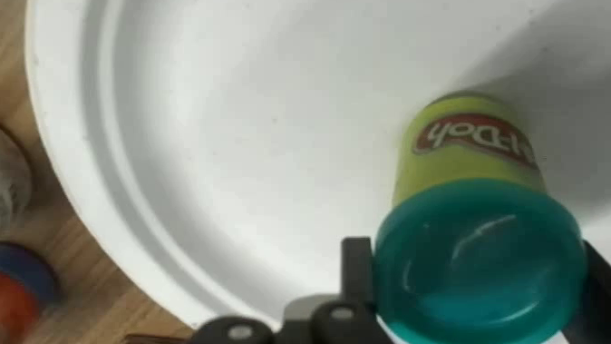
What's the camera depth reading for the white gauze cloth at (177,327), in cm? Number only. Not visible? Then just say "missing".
missing
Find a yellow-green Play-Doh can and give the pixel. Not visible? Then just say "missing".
(466,144)
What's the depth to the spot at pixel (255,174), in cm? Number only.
20.7
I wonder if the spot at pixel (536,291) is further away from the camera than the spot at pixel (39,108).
no
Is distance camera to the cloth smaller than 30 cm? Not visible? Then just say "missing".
missing
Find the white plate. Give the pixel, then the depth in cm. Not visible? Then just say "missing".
(272,39), 18.2 cm
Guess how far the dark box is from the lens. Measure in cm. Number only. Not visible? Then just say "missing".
missing
